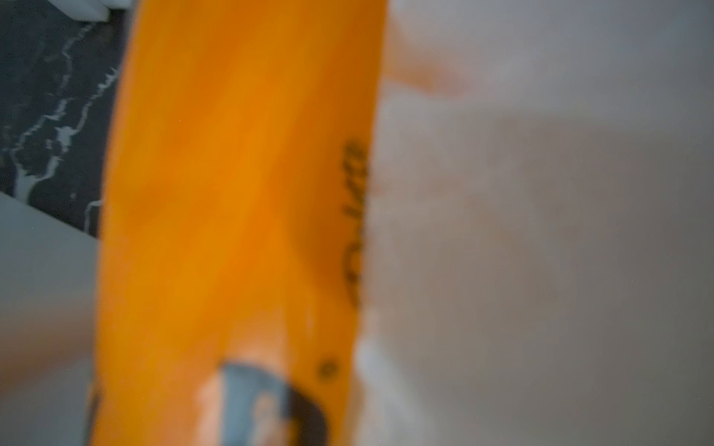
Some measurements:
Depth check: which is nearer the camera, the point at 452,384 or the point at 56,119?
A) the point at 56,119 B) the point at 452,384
B
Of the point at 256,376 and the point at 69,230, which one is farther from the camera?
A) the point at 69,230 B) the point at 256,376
A
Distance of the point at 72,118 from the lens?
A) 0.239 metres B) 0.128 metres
B
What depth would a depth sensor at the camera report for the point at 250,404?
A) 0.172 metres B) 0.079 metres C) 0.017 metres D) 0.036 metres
B
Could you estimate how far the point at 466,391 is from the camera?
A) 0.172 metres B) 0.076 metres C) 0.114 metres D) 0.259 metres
B
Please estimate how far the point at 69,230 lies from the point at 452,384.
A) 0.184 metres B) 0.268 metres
A
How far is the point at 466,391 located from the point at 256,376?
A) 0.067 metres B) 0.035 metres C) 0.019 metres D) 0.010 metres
A
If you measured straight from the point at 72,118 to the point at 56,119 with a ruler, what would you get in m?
0.008 metres
